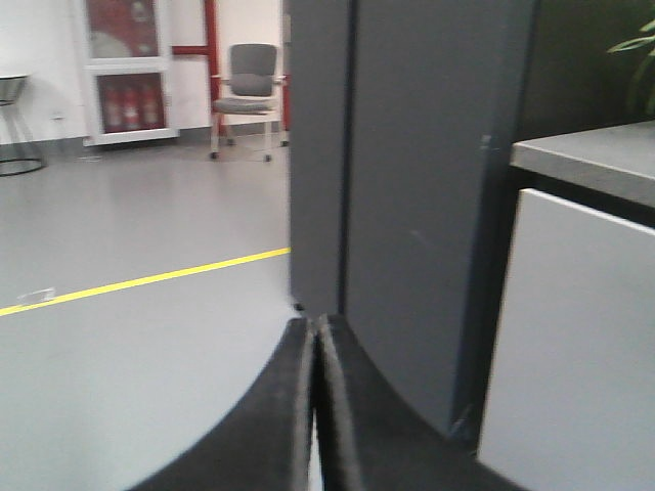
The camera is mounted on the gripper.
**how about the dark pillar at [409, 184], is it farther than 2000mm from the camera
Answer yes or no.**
no

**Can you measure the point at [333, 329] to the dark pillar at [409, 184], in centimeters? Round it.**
They're about 107cm apart.

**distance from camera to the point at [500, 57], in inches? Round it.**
About 34in from the camera.

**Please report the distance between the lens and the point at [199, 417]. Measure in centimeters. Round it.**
142cm, roughly.

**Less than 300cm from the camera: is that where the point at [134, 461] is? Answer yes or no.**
yes

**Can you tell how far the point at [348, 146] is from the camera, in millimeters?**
I'd say 1366mm.

